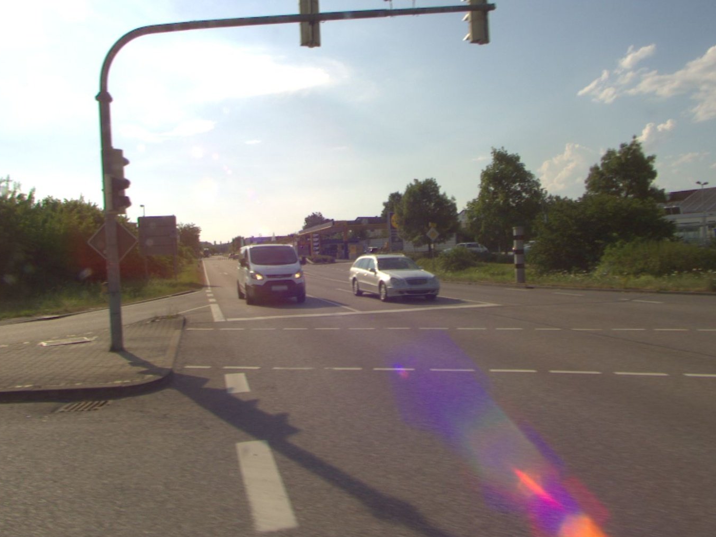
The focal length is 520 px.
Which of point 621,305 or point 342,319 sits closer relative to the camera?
point 342,319

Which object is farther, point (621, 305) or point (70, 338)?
point (621, 305)

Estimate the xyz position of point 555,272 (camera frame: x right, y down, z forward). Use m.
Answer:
(9.70, 0.21, 26.34)

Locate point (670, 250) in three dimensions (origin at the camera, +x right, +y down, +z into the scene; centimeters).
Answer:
(1260, -68, 2185)

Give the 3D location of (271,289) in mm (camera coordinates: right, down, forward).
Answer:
(-2764, 630, 16257)

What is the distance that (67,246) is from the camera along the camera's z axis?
88.1ft

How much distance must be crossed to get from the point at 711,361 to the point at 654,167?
36.0 m

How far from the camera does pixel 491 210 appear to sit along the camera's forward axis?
4496 centimetres

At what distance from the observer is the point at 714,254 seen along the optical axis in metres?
22.5

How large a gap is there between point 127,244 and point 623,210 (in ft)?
77.9

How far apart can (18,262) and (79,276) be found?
14.7 ft

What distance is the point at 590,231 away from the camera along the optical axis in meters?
26.0

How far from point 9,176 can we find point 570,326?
85.7 feet

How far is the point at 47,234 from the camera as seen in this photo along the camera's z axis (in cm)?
2622

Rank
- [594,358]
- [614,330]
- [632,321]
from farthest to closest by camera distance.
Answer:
[632,321] → [614,330] → [594,358]

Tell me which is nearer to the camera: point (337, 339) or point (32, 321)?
point (337, 339)

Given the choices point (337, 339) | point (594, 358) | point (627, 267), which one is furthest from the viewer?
point (627, 267)

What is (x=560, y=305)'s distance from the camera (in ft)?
49.2

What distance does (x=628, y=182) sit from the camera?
118 feet

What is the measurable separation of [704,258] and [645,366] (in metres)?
18.3

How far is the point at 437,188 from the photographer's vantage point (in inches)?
2061

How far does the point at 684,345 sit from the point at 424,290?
8359 millimetres

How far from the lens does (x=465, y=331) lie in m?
10.2
